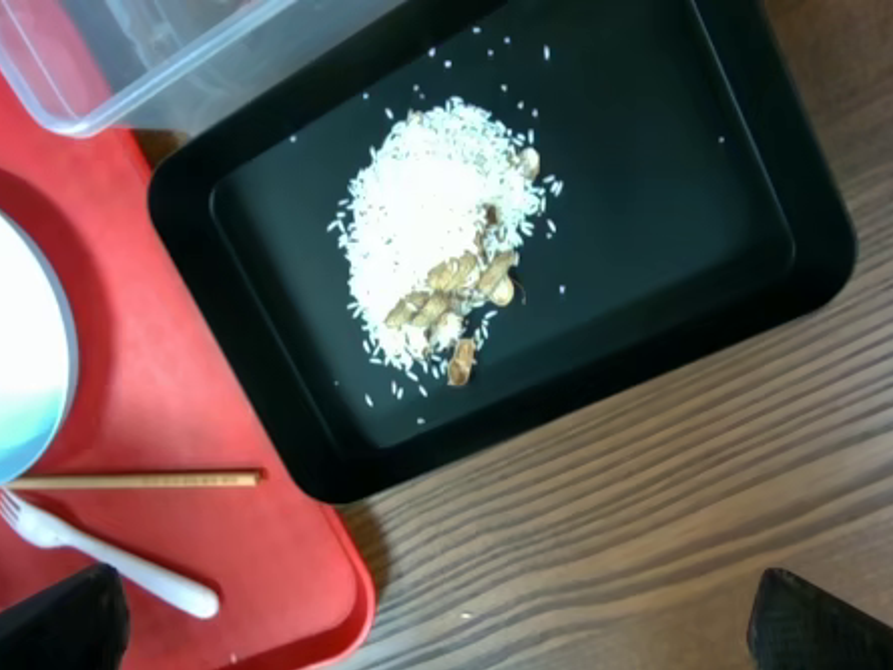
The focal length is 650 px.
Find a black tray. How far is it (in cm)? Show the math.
Location: (699, 249)
Opposite edges: (209, 323), (789, 81)
Apparent size = sqrt((789 - 209)^2 + (323 - 81)^2) = 628 px
Physical size: about 26.9 cm
Depth = focal length * physical size / apparent size = 650 * 26.9 / 628 = 27.8 cm
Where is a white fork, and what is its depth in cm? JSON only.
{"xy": [45, 530], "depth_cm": 40.4}
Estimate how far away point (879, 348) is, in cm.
29.4
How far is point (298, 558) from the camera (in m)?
0.376
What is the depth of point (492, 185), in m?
0.304
